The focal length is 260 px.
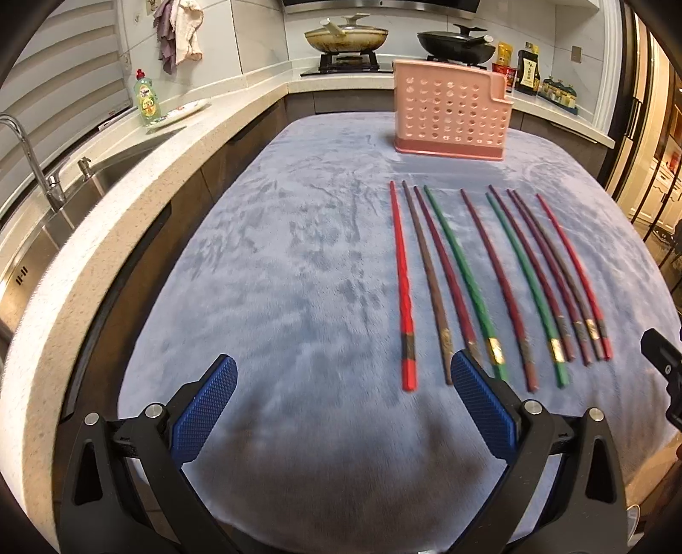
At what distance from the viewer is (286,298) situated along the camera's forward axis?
0.204 m

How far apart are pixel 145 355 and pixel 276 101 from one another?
701mm

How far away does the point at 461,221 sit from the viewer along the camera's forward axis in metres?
0.249

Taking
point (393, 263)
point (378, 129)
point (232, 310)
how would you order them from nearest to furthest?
point (232, 310) → point (393, 263) → point (378, 129)

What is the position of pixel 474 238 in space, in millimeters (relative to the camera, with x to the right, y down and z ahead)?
(129, -37, 232)

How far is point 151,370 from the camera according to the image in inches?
6.53

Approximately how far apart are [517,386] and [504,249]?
0.136 meters

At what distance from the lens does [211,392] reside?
85 mm

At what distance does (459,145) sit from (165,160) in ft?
1.413

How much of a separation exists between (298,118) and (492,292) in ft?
2.662

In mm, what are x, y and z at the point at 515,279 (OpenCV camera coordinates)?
(154, 3, 196)

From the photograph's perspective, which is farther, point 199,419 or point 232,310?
point 232,310

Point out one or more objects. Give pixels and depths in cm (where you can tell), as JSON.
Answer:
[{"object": "green soap bottle", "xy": [147, 100]}, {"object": "bench", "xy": [277, 256], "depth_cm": 23.6}, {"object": "pink perforated holder", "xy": [453, 112], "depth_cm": 29.5}]

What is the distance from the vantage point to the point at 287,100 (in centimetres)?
68.8

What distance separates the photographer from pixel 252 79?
2.153ft

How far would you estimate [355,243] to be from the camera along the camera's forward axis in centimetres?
23.9

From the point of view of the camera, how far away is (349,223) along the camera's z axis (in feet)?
0.847
